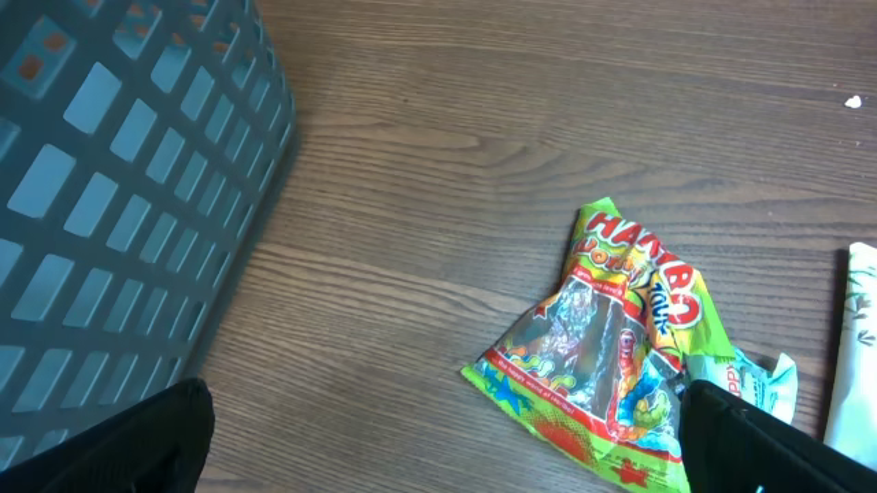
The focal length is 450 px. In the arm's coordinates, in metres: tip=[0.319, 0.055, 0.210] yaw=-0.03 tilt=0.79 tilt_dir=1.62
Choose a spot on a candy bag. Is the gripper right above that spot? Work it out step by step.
Candy bag: pixel (580, 371)
Spot straight below the gripper: (464, 404)
Offset right in the image ~ 0.070 m
Offset up in the image ~ 0.019 m
Image right, in the arm's axes = (cos(yaw), sin(yaw)) = (cos(-0.03), sin(-0.03)) = (1.000, -0.030)
Image up, in the arm's axes = (-sin(yaw), cos(yaw)) = (0.030, 1.000)
Move = offset right * image right + offset up * image up = 0.070 * (1.000, -0.030) + 0.019 * (0.030, 1.000) = (0.071, 0.017) m
New position = tip + move = (0.319, 0.055) + (0.071, 0.017) = (0.390, 0.072) m
Length of the move = sqrt(0.071**2 + 0.017**2) = 0.073 m
Lined up (within 0.02 m)? 0.073 >= 0.02, so no
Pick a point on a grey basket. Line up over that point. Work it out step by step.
Grey basket: pixel (147, 108)
Spot straight below the gripper: (464, 404)
Offset right in the image ~ -0.136 m
Offset up in the image ~ 0.123 m
Image right, in the arm's axes = (cos(yaw), sin(yaw)) = (cos(-0.03), sin(-0.03)) = (1.000, -0.030)
Image up, in the arm's axes = (-sin(yaw), cos(yaw)) = (0.030, 1.000)
Move = offset right * image right + offset up * image up = -0.136 * (1.000, -0.030) + 0.123 * (0.030, 1.000) = (-0.132, 0.127) m
New position = tip + move = (0.319, 0.055) + (-0.132, 0.127) = (0.187, 0.182) m
Length of the move = sqrt((-0.132)**2 + 0.127**2) = 0.183 m
Lined up to begin with (within 0.02 m)? 0.183 >= 0.02, so no
